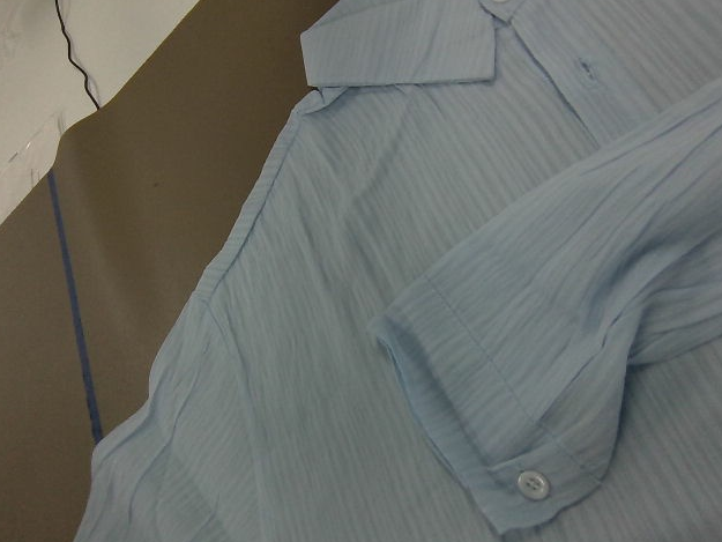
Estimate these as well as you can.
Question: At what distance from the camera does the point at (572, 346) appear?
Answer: Close to 220 mm.

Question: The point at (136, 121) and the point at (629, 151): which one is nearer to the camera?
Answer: The point at (629, 151), it seems.

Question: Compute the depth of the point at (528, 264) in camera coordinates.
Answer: Its depth is about 239 mm.

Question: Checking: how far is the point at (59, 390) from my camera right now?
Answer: About 425 mm from the camera.

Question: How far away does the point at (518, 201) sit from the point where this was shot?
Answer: It's 250 mm away.

